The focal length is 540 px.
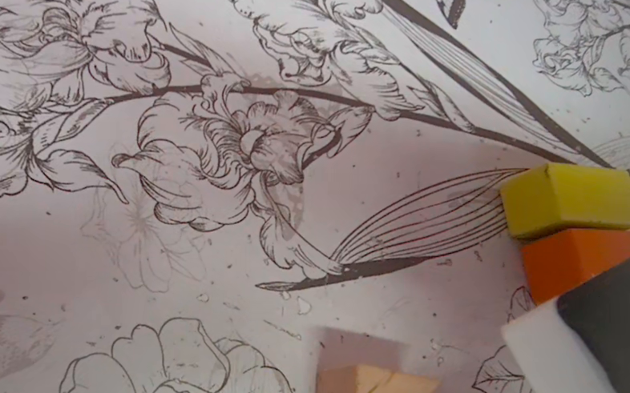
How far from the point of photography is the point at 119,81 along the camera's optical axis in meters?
0.238

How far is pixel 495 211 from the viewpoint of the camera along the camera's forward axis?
13.14 inches

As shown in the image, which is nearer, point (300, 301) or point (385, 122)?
point (300, 301)

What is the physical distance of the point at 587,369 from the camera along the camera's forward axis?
0.159 meters

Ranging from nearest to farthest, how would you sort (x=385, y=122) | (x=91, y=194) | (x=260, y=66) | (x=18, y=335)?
(x=18, y=335) → (x=91, y=194) → (x=260, y=66) → (x=385, y=122)

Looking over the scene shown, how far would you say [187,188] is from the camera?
0.237m

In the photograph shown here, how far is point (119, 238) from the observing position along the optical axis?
0.212 metres

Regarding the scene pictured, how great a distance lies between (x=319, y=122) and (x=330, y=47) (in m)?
0.046

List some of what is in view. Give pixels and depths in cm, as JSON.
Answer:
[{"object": "yellow block", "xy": [569, 198], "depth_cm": 31.7}]

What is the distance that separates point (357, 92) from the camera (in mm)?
312

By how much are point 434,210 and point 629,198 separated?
10.7cm

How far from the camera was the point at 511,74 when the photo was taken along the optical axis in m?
0.384

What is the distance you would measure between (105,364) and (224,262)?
0.067 m

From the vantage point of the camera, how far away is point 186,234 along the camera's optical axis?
9.01 inches

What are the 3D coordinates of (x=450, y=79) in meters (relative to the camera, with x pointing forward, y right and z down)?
(0.353, 0.072, -0.062)

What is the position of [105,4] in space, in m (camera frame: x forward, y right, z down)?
(0.248, -0.099, -0.086)

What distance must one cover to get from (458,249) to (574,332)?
14.8 cm

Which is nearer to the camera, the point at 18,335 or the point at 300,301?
the point at 18,335
